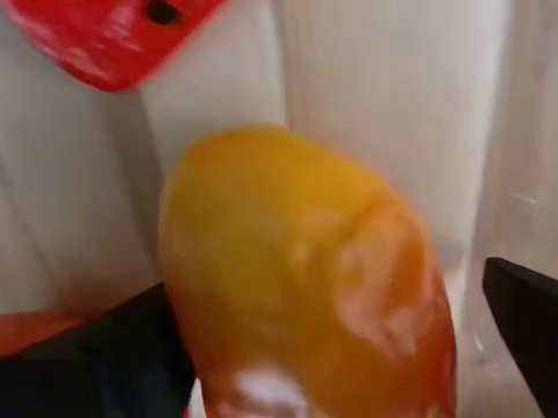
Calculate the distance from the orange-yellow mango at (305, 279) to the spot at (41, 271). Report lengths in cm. About 10.9 cm.
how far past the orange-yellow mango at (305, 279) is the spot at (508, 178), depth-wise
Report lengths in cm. About 2.6 cm.
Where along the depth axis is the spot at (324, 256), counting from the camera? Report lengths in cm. About 7.1 cm.
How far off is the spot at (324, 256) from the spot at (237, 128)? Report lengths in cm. About 4.6 cm.
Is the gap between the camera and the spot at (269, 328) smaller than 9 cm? Yes.
